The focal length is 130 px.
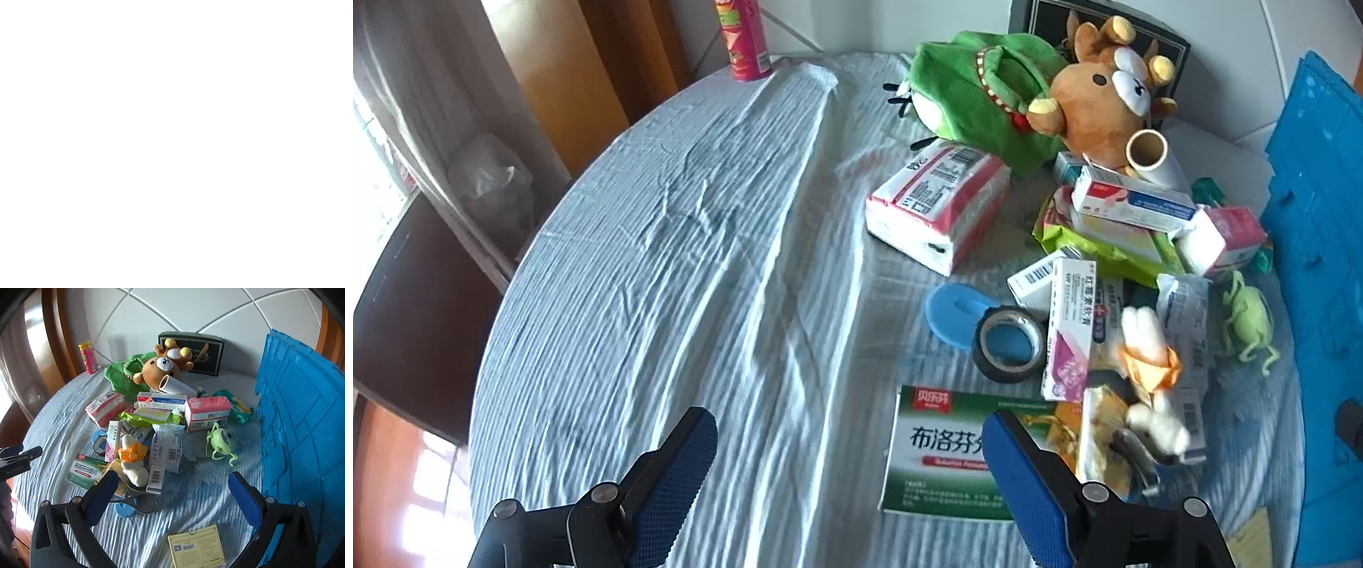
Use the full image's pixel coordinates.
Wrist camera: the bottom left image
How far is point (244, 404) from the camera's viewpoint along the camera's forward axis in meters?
0.434

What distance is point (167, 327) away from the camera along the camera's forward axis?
0.493 metres

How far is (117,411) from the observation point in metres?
0.386

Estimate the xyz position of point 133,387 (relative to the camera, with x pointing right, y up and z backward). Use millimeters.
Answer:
(-131, 159, -416)

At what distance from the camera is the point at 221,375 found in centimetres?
56.0

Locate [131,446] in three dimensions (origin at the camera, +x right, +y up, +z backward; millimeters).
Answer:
(-81, -24, -251)

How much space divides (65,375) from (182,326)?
819mm

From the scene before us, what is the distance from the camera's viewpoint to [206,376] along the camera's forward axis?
54.6cm

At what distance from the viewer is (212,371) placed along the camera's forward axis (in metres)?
0.537

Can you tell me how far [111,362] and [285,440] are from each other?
89.9cm

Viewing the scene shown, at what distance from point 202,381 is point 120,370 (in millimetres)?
330

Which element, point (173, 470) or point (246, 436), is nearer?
point (173, 470)

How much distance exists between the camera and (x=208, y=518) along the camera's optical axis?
0.743ft

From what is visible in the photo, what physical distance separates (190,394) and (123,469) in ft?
0.839

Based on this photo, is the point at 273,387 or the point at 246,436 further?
the point at 246,436

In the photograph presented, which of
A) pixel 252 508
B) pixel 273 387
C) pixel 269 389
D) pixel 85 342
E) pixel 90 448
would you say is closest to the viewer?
pixel 252 508

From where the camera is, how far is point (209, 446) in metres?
0.323

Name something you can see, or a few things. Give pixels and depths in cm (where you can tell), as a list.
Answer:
- magnifier [142,502]: 24.2 cm
- blue crate [302,421]
